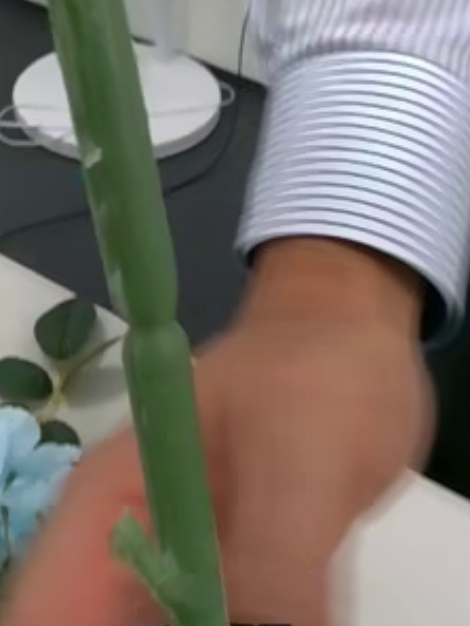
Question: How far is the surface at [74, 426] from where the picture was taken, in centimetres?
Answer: Estimated at 53 cm.

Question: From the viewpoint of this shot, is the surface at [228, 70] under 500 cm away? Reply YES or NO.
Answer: YES

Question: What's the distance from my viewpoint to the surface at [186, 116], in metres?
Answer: Roughly 2.07 m.

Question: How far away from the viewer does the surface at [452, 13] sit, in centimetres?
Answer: 28 cm.

